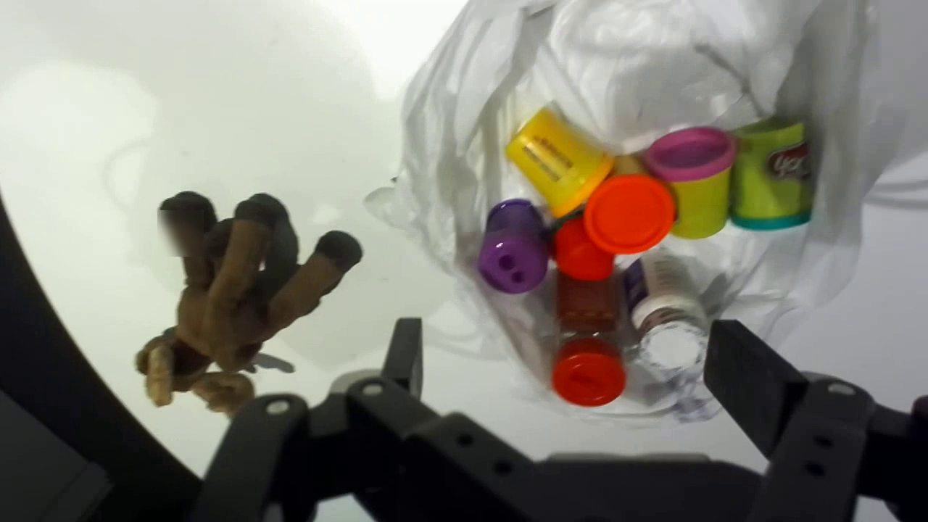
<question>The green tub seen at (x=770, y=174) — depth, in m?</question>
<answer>around 0.306 metres</answer>
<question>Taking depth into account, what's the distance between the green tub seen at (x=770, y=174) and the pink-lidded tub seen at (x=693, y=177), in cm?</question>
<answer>around 4.5 centimetres</answer>
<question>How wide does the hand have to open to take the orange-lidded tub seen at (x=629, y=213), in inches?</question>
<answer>around 2.1 inches</answer>
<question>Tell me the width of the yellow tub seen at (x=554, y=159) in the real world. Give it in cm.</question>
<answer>around 5.8 centimetres</answer>
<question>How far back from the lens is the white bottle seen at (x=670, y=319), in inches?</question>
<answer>around 12.6 inches</answer>
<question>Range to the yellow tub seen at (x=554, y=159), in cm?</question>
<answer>around 31.9 centimetres</answer>
